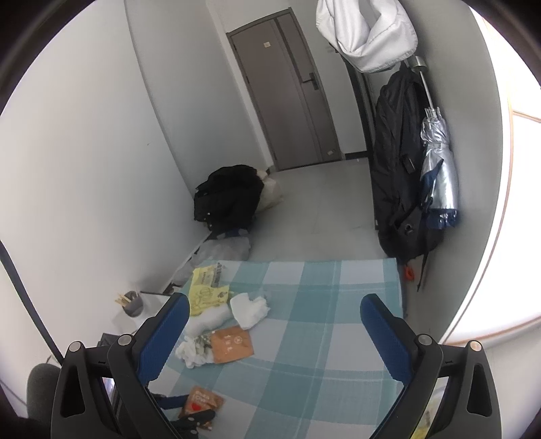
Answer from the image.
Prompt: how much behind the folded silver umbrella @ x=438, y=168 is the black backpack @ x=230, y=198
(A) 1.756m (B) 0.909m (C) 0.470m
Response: B

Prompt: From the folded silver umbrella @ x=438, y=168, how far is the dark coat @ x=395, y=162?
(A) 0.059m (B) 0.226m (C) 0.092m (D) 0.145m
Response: C

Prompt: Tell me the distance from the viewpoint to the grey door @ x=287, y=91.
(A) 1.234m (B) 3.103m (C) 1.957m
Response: C

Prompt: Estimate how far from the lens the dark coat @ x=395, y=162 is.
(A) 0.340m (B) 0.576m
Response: A

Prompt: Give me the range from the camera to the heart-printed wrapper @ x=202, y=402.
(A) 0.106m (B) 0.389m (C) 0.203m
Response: C

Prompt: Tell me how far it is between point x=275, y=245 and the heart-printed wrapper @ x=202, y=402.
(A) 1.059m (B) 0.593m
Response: A

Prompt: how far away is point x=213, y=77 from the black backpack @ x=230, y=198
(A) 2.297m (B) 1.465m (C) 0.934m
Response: B

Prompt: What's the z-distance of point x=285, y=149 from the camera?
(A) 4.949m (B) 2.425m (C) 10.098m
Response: B

